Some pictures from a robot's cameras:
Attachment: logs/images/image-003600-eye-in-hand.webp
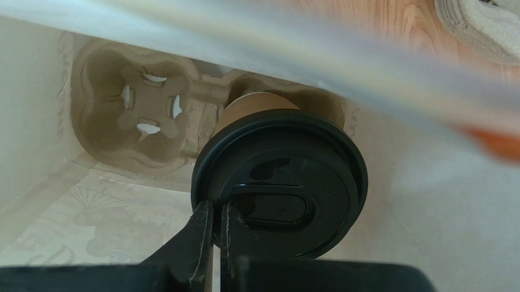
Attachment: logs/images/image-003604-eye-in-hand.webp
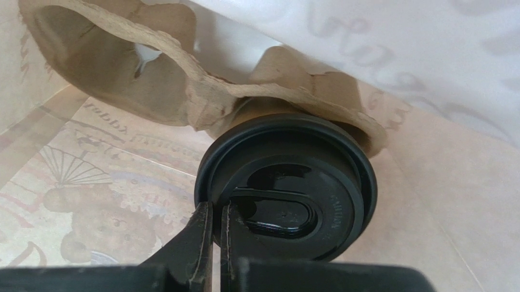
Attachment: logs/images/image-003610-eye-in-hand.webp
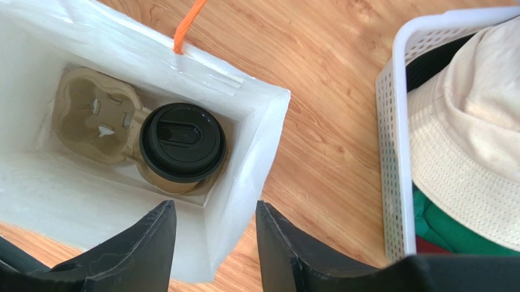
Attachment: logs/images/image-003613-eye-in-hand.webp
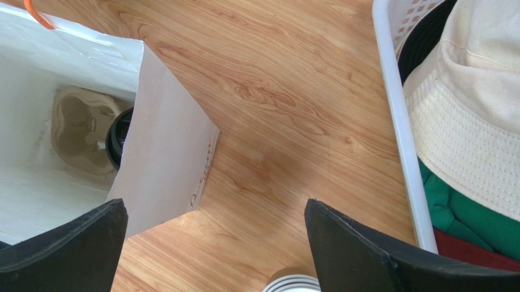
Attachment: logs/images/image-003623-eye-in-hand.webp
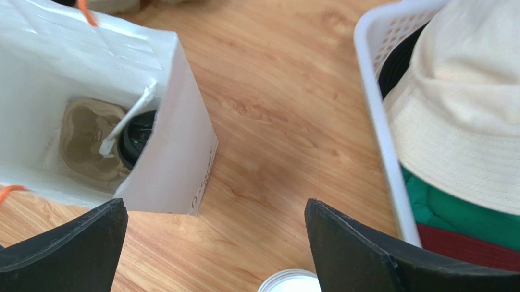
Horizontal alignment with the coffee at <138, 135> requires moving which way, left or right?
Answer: left
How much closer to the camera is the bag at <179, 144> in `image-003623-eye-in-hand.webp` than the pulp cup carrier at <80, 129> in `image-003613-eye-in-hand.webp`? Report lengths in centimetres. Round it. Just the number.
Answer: 18
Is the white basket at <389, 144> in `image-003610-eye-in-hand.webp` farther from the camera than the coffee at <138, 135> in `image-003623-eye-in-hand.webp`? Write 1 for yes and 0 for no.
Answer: 1
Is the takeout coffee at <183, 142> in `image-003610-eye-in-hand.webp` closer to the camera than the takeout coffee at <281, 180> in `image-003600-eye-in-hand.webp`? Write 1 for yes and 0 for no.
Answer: 0
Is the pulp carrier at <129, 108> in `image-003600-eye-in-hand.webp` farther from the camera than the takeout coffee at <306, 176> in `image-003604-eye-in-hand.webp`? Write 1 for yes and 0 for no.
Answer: 1
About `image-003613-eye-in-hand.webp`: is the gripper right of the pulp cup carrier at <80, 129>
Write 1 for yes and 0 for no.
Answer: 1
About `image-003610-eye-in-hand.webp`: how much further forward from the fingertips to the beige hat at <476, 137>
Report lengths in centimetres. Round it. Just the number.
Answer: 14
